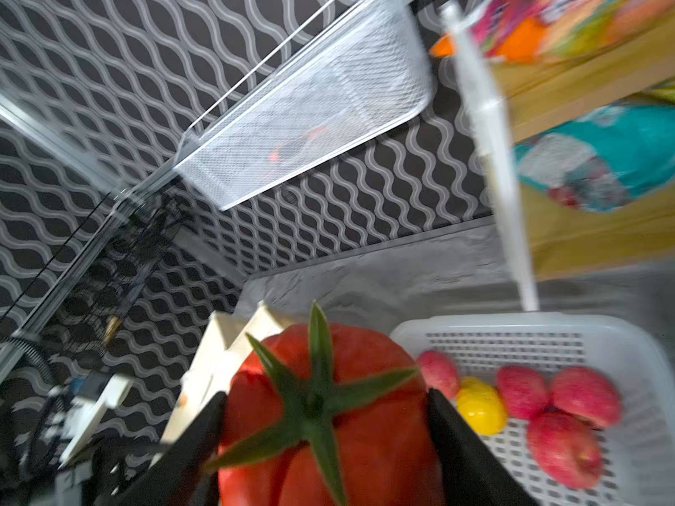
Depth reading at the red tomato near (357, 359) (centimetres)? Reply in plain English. The red tomato near (357, 359) appears at a camera distance of 9 cm.
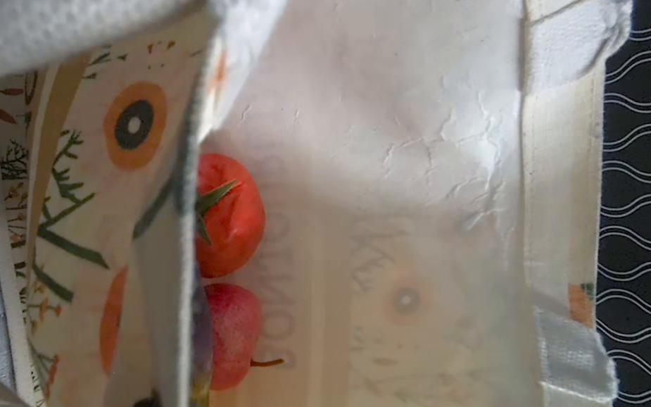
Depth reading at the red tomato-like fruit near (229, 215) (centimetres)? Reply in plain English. The red tomato-like fruit near (229, 215) appears at a camera distance of 27 cm.
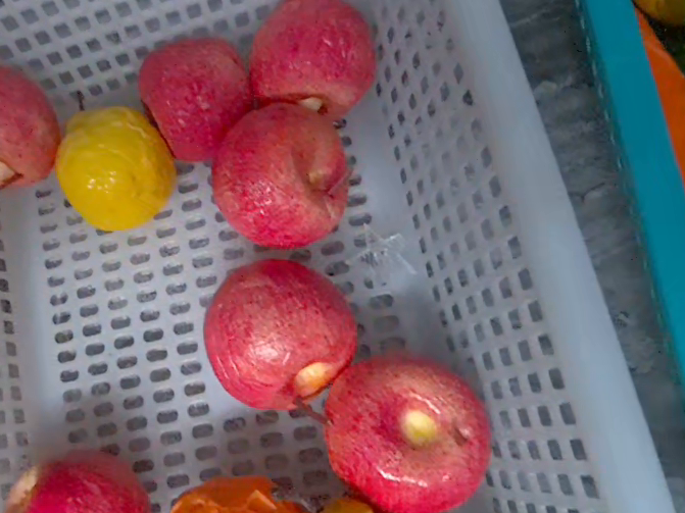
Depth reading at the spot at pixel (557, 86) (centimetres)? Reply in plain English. The spot at pixel (557, 86) appears at a camera distance of 36 cm.
